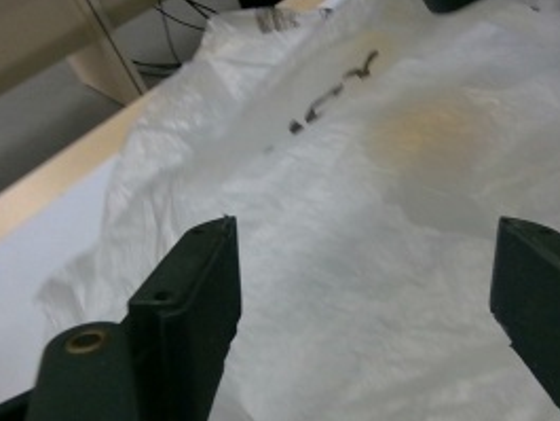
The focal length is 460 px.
> The spot at pixel (299, 356) is how far from the bag at pixel (472, 176) (centimeters)? Roughly is fine.
15 cm.
> does the bag at pixel (472, 176) exceed 10 cm in distance from the camera
True or false?
True.
> If I'm looking through this camera, how far away is the spot at pixel (28, 350) (centimeters)? Roughly is fine.
30 cm.
> Tell me how far into the scene the spot at pixel (263, 231) sits, measured from the camera. [centimeters] Roughly is fine.
30 cm.
> Please tell me whether the spot at pixel (96, 102) or the spot at pixel (299, 356) is farther from the camera.
The spot at pixel (96, 102).
